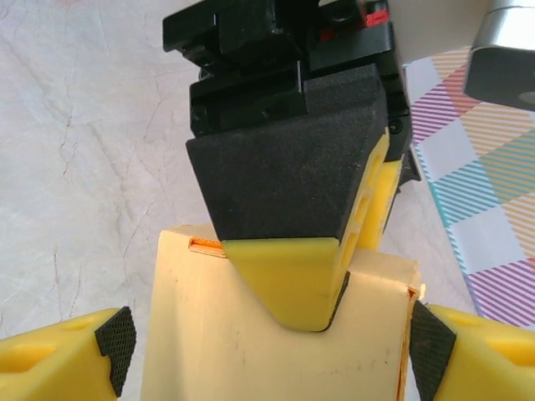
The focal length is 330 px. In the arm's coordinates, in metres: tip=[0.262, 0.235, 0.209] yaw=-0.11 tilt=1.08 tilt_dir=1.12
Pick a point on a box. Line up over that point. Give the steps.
Box: at (251, 359)
Spot straight below the gripper: (217, 340)
Gap right in the picture ≈ 0.010 m
Gap up in the picture ≈ -0.007 m
Picture right, in the arm's axes = (cos(yaw), sin(yaw)) = (cos(-0.11), sin(-0.11)) = (0.994, -0.110)
Picture up, in the arm's axes = (-sin(yaw), cos(yaw)) = (0.110, 0.994)
Move = gap right · picture right + gap up · picture up = 0.010 · (0.994, -0.110) + (-0.007) · (0.110, 0.994) = (0.009, -0.008) m
New position = tip + move = (0.262, 0.235) + (0.009, -0.008) = (0.271, 0.227) m
Distance to move = √(0.009² + (-0.008)²) = 0.012 m
Lined up before moving (within 0.02 m)? 0.012 < 0.02, so yes
